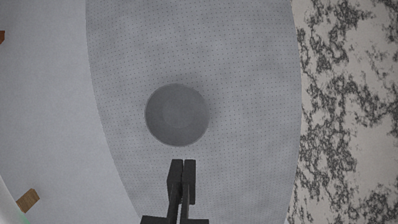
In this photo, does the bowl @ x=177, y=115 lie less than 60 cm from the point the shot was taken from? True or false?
true
